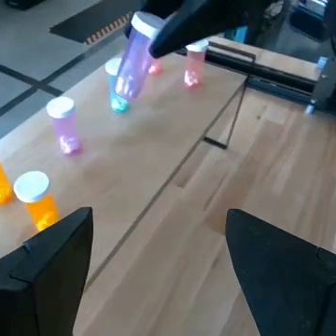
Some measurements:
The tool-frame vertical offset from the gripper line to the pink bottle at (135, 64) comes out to 5.3 cm up.
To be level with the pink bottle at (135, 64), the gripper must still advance 14.2 cm.
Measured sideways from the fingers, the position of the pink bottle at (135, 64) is 1.2 cm left.
